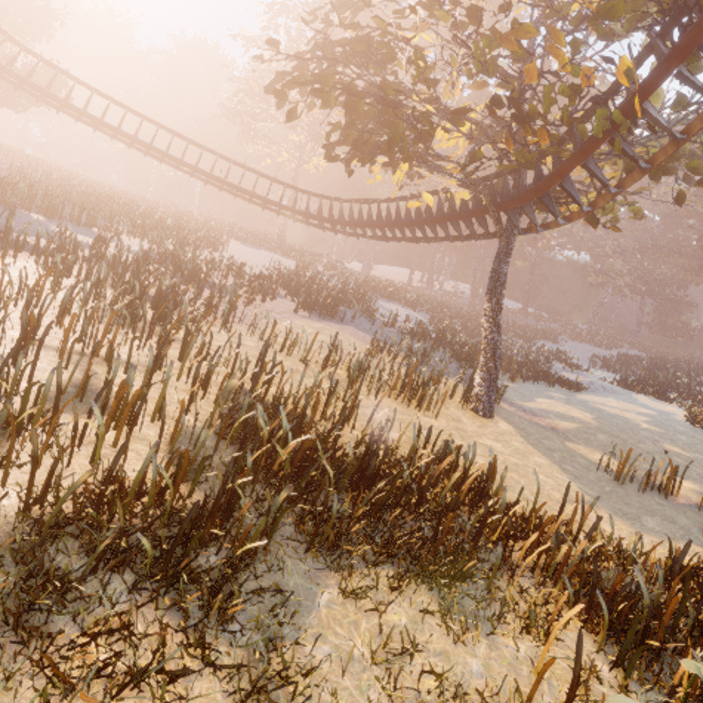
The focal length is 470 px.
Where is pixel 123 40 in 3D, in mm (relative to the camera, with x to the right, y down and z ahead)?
(-36231, -49433, 69457)

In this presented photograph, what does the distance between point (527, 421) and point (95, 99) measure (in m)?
64.1

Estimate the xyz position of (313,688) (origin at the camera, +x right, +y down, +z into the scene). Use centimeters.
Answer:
(-37, 309, 467)

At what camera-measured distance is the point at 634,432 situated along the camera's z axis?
20180 millimetres

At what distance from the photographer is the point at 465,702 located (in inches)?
210

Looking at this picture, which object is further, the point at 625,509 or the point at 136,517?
the point at 625,509

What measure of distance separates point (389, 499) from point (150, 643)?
15.2 feet

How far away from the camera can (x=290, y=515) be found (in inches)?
286

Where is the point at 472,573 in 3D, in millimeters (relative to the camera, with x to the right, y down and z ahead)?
(1823, 3331, 7636)

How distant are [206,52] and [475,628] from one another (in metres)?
86.6

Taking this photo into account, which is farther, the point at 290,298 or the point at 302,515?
the point at 290,298

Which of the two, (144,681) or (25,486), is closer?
(144,681)

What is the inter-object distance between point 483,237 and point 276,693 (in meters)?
16.8

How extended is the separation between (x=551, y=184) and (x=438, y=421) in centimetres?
732

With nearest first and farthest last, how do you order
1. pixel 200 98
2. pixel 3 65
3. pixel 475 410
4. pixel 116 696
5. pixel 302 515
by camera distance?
pixel 116 696
pixel 302 515
pixel 475 410
pixel 3 65
pixel 200 98

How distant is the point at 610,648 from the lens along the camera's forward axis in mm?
7218

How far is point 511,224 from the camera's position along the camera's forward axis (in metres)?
15.8

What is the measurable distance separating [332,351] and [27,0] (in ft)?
112

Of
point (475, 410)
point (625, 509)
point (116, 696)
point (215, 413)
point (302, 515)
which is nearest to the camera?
point (116, 696)

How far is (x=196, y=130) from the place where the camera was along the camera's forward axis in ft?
243

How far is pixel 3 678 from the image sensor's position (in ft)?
12.2

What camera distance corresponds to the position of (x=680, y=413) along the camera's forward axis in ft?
86.7

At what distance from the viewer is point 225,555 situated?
227 inches
